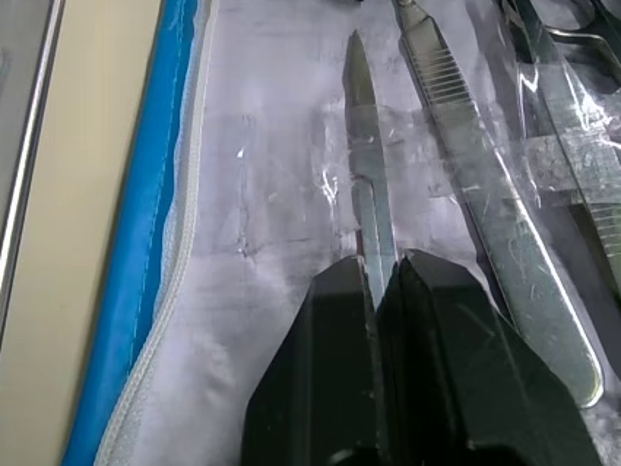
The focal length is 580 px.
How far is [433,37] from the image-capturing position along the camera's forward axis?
0.135 m

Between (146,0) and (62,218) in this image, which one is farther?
(146,0)

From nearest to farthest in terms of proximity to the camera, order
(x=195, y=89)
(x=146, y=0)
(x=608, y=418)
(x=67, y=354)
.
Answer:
1. (x=608, y=418)
2. (x=67, y=354)
3. (x=195, y=89)
4. (x=146, y=0)

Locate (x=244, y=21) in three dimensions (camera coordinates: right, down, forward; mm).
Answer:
(-17, -56, 150)

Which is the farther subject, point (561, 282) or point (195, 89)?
point (195, 89)

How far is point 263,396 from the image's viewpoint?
0.220 ft

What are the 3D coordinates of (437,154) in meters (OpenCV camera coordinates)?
(0.026, -0.016, 0.116)

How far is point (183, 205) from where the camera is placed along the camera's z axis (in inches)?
4.70

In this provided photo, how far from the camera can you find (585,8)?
0.138m

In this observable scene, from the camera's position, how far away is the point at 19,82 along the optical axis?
153mm

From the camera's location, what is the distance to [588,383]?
0.092 metres

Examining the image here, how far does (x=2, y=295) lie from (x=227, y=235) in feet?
0.162

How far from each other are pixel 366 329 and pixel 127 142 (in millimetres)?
90

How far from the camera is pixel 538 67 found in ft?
0.388

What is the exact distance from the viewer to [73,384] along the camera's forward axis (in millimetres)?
106

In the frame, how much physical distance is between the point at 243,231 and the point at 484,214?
47 millimetres

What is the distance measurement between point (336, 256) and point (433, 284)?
0.029 m

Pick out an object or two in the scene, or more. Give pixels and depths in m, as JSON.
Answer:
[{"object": "thin silver instrument", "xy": [366, 157], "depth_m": 0.120}]
